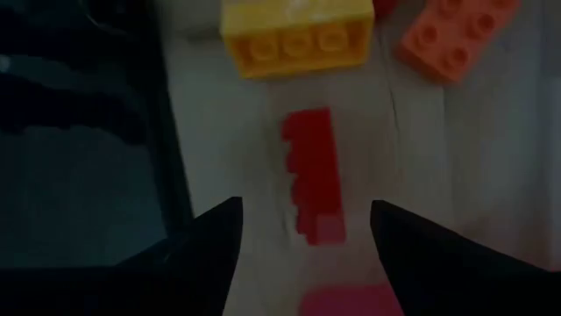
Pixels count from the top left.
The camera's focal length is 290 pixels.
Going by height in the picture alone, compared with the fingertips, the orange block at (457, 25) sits higher.
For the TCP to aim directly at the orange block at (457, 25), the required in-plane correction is 7 centimeters right and 7 centimeters up.
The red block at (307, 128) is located 4 centimeters from the end effector's fingertips.
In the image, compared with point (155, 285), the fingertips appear higher.
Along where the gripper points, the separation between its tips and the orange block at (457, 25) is 4 centimeters.
